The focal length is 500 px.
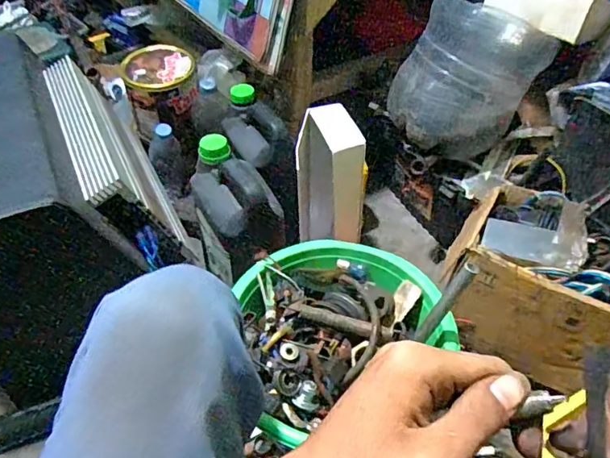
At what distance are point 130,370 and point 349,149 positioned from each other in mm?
551

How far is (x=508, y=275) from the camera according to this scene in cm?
72.8

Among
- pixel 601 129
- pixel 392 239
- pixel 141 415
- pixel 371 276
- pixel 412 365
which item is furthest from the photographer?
pixel 392 239

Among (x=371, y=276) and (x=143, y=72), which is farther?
(x=143, y=72)

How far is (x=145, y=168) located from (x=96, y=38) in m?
0.882

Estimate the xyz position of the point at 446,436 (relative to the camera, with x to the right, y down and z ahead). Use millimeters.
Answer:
(61, 89, 218)

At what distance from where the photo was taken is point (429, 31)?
0.910 meters

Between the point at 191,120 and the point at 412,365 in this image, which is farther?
the point at 191,120

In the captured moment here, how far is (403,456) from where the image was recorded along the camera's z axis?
0.707 feet

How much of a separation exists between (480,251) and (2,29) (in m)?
1.611

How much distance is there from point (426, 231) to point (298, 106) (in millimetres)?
384

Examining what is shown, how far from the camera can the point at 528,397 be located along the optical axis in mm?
237

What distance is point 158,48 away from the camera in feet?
3.415

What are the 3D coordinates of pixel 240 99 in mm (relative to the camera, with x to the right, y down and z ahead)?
(-118, -236, 914)

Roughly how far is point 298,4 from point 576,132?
1.732 ft

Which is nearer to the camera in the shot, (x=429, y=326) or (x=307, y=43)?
(x=429, y=326)

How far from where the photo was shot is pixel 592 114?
85.6cm

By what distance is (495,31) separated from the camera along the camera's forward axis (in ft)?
2.879

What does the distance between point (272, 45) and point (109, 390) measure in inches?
26.69

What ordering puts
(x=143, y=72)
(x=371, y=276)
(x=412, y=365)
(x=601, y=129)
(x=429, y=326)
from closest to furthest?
1. (x=412, y=365)
2. (x=429, y=326)
3. (x=371, y=276)
4. (x=601, y=129)
5. (x=143, y=72)

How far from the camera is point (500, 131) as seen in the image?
97.2 cm

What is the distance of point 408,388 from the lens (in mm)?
233

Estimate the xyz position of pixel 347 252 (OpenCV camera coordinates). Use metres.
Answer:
(0.057, 0.032, 0.677)
